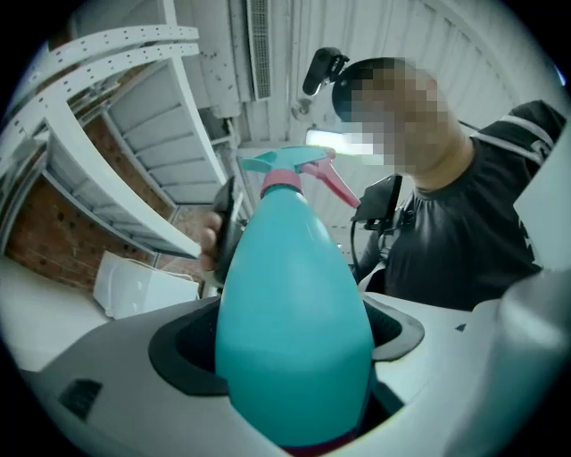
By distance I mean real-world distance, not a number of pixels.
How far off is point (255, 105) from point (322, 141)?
83.6cm

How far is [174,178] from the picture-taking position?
724 mm

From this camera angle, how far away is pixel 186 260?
0.80 metres

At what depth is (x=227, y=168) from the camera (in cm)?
142.4

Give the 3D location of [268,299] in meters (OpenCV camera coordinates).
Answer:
(-0.011, 0.035, 0.062)

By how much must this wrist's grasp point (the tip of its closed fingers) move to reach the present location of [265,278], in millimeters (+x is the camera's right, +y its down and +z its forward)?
(-21, -27, -41)

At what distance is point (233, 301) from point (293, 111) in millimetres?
1463

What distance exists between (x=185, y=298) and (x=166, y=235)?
0.32 m

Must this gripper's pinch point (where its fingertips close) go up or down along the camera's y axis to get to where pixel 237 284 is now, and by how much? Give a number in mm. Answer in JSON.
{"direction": "up", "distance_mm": 21}

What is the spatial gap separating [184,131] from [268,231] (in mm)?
764

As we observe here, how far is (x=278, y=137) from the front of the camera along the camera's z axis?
1.47 meters

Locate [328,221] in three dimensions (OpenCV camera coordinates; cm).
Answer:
(86.2, -15.2, 301.8)

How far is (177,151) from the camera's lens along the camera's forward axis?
21.63 inches

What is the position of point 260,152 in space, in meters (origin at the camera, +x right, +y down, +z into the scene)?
(-0.367, -0.911, 1.469)

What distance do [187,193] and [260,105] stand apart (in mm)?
1160

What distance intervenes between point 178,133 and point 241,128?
1.16 metres

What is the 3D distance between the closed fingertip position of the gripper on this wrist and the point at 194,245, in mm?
605

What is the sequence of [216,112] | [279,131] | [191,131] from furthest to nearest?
[279,131], [216,112], [191,131]

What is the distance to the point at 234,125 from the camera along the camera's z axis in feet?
3.58

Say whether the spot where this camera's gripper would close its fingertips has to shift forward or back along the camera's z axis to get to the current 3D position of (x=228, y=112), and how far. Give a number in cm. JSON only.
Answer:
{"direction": "forward", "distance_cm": 80.2}

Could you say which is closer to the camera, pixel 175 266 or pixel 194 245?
pixel 194 245

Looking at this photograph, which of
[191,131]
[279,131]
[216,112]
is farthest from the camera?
[279,131]

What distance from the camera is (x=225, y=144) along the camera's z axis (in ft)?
3.98

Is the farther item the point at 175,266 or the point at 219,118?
the point at 219,118

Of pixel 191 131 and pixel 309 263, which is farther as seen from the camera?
pixel 191 131

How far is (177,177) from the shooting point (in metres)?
0.72

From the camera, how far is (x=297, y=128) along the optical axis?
1.35m
